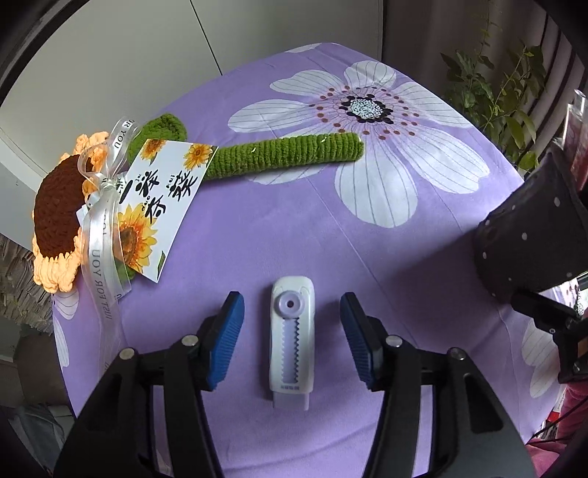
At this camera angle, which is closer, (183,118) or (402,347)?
(402,347)

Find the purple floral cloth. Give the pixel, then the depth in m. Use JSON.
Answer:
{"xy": [287, 228], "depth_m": 0.153}

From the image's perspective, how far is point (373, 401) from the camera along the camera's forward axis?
102 millimetres

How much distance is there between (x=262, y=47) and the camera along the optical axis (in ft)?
1.304

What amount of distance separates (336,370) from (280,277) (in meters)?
0.067

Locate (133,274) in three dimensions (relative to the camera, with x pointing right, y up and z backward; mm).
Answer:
(-127, -27, -143)

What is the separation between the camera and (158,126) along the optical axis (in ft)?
0.650

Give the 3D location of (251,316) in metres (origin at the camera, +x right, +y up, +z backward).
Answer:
(-0.027, -0.047, -0.133)

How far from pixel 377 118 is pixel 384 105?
0.087 feet

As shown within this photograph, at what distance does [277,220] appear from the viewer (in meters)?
0.156

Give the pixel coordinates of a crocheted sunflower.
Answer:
(59, 217)

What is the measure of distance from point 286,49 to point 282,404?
67.0cm

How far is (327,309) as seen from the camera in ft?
0.422

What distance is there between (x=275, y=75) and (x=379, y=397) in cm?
34.4

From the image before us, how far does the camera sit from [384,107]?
7.39 inches

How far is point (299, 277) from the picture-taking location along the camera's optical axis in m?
0.128

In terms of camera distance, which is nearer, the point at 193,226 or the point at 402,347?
the point at 402,347

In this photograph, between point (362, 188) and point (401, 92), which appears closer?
point (362, 188)

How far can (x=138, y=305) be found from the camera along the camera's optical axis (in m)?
0.146

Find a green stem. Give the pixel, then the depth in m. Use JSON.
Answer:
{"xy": [287, 151], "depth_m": 0.153}
